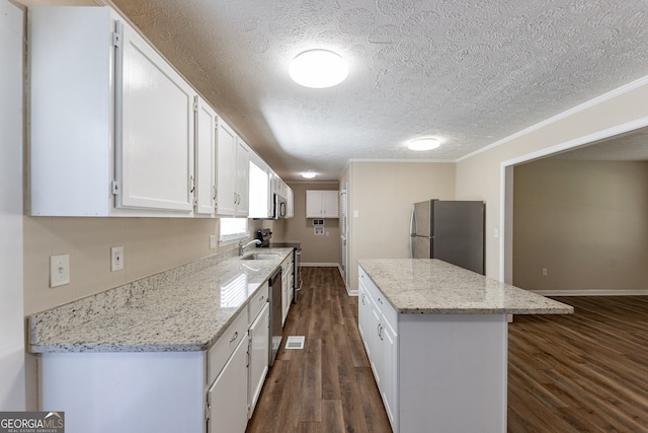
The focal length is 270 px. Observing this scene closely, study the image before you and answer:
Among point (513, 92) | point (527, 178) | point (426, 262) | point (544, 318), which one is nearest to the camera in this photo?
point (513, 92)

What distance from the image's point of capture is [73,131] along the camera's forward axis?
0.93 metres

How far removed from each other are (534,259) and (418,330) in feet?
14.5

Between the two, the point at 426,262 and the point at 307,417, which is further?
the point at 426,262

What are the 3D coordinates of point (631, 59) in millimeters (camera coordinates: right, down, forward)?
(1979, -1010, 1707)

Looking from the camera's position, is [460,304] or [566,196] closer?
[460,304]

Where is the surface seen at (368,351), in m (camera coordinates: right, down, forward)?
(0.41, 1.26, 2.49)

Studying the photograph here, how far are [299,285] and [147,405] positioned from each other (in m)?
3.83

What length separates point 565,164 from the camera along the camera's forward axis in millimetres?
4605

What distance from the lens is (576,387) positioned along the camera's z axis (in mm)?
2100

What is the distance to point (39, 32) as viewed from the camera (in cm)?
95

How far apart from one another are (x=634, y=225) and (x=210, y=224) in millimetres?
6818

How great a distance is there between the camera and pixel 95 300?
4.03 ft

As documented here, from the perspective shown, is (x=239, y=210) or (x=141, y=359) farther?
(x=239, y=210)

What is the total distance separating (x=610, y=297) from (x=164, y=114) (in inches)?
265

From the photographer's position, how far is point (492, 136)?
338cm

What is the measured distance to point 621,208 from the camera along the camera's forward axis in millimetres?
4609

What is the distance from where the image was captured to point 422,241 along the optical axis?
153 inches

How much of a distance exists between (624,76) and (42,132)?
3414 millimetres

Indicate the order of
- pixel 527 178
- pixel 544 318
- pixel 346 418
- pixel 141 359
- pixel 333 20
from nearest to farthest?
pixel 141 359 → pixel 333 20 → pixel 346 418 → pixel 544 318 → pixel 527 178

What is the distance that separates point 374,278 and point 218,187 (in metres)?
1.36

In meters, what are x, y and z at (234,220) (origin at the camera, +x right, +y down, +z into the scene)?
(-1.18, 0.05, 3.48)

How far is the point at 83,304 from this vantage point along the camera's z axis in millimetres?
1170
